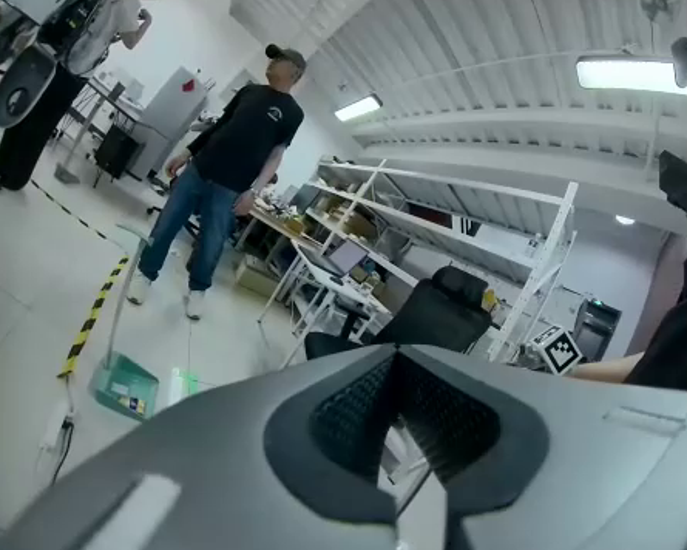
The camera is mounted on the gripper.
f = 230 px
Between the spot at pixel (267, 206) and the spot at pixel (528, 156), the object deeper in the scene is the spot at pixel (267, 206).
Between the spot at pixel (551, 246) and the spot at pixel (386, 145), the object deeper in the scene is the spot at pixel (386, 145).
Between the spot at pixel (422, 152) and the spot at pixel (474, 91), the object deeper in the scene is the spot at pixel (422, 152).
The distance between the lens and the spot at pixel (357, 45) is 2.05 metres.
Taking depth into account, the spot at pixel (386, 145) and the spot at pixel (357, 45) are 1.93 metres apart.
